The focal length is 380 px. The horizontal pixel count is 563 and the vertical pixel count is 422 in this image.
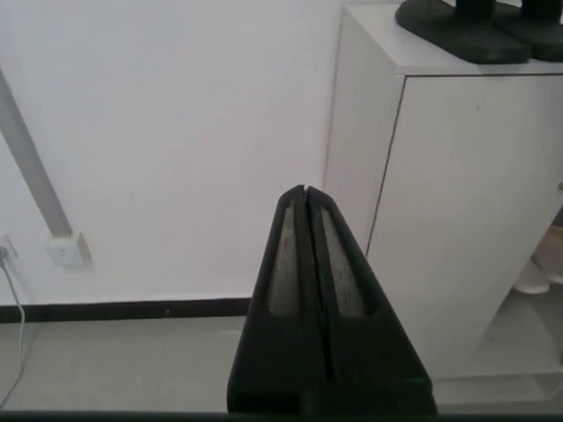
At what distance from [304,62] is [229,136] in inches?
7.02

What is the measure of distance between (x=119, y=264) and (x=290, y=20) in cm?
61.4

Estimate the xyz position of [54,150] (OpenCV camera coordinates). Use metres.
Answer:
(-0.402, -0.107, 0.663)

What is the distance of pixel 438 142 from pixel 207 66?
1.250 feet

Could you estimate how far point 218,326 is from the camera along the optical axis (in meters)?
0.947

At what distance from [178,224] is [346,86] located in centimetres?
44.0

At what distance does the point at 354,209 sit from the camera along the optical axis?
522mm

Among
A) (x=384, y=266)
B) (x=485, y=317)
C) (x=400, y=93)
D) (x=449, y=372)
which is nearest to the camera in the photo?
(x=400, y=93)

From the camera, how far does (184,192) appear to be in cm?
74.0

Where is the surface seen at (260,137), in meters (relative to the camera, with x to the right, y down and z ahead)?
(-0.038, -0.130, 0.681)

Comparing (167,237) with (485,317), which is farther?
(167,237)

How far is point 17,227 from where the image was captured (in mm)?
759

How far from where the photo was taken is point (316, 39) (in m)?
0.591

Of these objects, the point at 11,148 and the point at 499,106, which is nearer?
the point at 499,106

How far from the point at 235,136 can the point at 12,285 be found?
0.631 metres

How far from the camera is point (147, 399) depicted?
81.8cm

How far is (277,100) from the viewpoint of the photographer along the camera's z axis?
0.642 metres

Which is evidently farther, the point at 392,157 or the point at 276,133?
the point at 276,133

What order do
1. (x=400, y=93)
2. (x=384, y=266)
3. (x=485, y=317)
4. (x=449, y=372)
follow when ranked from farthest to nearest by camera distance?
(x=449, y=372)
(x=485, y=317)
(x=384, y=266)
(x=400, y=93)

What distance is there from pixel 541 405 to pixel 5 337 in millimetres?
1256

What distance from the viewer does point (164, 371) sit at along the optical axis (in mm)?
863

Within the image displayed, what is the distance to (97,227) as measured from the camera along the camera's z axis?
0.775 meters

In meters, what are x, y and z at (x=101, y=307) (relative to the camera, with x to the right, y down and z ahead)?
(-0.440, 0.236, 0.913)
